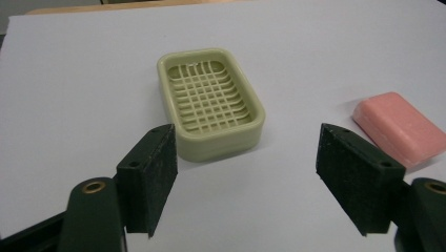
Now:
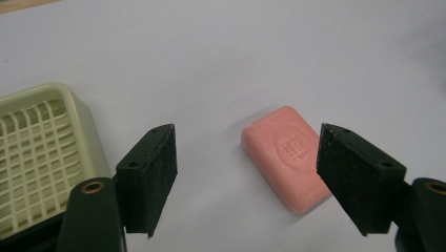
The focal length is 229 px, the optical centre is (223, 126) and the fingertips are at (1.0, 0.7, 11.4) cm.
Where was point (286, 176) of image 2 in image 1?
[401, 135]
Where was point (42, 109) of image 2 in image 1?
[204, 66]
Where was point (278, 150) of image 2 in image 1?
[392, 117]
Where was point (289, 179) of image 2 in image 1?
[404, 137]
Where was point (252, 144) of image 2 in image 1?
[370, 112]
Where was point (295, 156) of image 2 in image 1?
[406, 123]
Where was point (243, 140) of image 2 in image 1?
[358, 110]
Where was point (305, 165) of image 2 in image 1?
[416, 130]
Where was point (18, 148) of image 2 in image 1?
[194, 87]
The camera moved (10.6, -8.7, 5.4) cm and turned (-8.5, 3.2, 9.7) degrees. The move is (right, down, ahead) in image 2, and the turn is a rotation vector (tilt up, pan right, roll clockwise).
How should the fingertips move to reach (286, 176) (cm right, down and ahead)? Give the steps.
Match in image 1: (401, 135)
Lens distortion: small
Without the rotation = (401, 135) rotated by (8.5, -3.2, -9.7) degrees = (380, 73)
Disparity in y = 73 - 176 = -103 px
Pixels from centre = 73 - 126 = -53 px
Depth = (focal length * move down - pixels from centre * move ahead) / disparity = (229 * (-8.7) - (-53) * 5.4) / (-103) = (-1992.3 - (-286.2)) / (-103) = -1706.1 / (-103) = 16.6 cm
Right of the camera = (x - centre x) * depth / focal length = (286 - 223) * 16.6 / 229 = 4.6 cm
Down from the camera = (y - centre y) * depth / focal length = (176 - 126) * 16.6 / 229 = 3.6 cm
From the fingertips = (right, down, depth) - fingertips = (4.6, 3.6, 16.6) - (1.0, 0.7, 11.4) = (3.6, 2.9, 5.2) cm
Between the fingers? no
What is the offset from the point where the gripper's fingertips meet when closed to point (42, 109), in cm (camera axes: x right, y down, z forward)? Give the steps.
Match in image 1: (204, 66)
Lens distortion: small
Without the rotation = (204, 66) rotated by (8.5, -3.2, -9.7) degrees = (176, 33)
Disparity in x = 176 - 42 = 134 px
Pixels from centre = 176 - 223 = -47 px
Depth = (focal length * move right - pixels from centre * move ahead) / disparity = (229 * 10.6 - (-47) * 5.4) / 134 = (2427.4 - (-253.8)) / 134 = 2681.2 / 134 = 20.0 cm
Right of the camera ≈ -16.0 cm
Down from the camera ≈ -1.5 cm
From the fingertips = (right, down, depth) - fingertips = (-16.0, -1.5, 20.0) - (1.0, 0.7, 11.4) = (-17.0, -2.2, 8.6) cm
Between the fingers? no
